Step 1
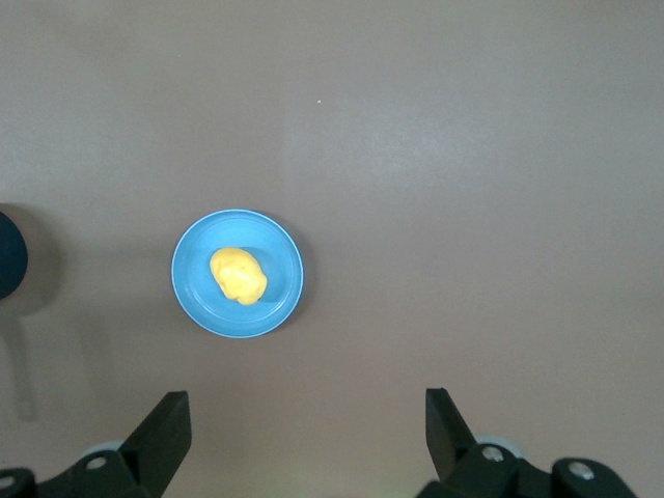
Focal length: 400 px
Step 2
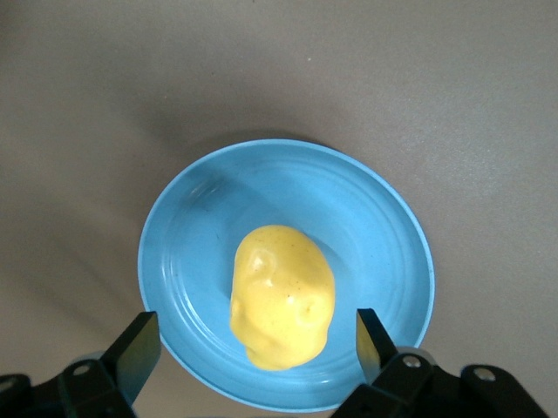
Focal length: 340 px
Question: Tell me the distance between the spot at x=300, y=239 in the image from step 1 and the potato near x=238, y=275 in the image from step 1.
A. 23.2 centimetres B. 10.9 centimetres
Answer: B

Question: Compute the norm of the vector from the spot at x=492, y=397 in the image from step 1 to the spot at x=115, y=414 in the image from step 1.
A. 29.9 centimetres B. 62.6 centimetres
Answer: B

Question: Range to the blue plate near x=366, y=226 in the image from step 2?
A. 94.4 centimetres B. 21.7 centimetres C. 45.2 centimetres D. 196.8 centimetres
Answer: B

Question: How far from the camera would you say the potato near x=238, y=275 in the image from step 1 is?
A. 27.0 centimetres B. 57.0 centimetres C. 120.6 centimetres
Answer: B

